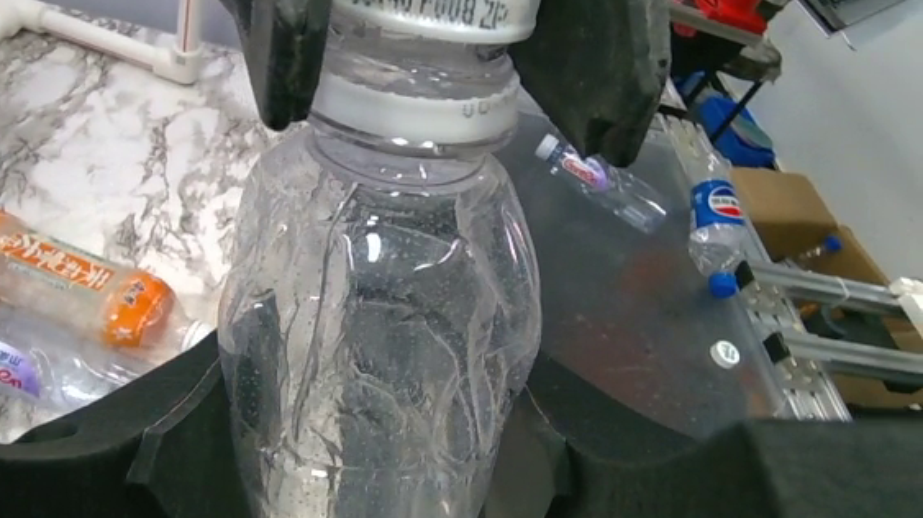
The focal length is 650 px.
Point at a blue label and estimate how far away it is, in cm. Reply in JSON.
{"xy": [713, 202], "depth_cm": 86.8}
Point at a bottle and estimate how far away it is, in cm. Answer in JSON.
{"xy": [618, 190], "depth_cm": 84.3}
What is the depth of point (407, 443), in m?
0.091
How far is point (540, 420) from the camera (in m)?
0.080
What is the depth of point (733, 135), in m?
2.819
